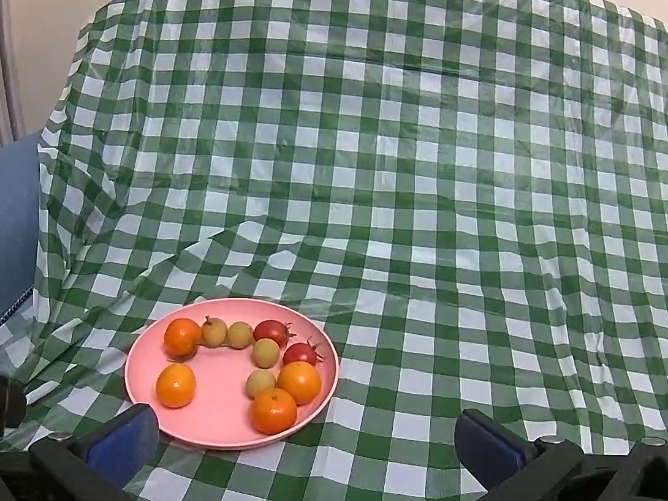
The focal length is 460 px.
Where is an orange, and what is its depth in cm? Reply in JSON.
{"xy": [299, 380], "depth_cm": 38.9}
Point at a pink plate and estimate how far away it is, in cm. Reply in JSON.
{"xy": [214, 418], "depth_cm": 38.4}
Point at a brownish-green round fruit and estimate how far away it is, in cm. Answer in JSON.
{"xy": [266, 352], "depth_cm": 43.5}
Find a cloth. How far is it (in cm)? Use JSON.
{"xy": [527, 200], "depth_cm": 61.8}
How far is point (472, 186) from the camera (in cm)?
63.4
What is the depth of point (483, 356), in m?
0.462
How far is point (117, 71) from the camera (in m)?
0.619
